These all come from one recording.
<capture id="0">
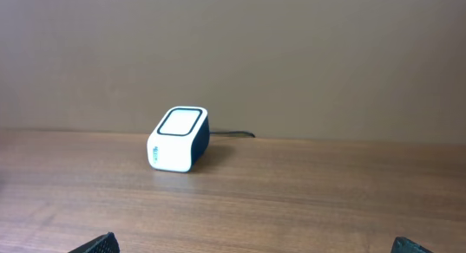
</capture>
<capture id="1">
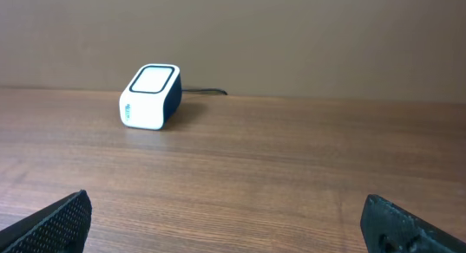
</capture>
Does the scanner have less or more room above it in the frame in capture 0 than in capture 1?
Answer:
More.
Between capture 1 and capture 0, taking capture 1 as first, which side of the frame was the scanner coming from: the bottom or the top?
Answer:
The top.
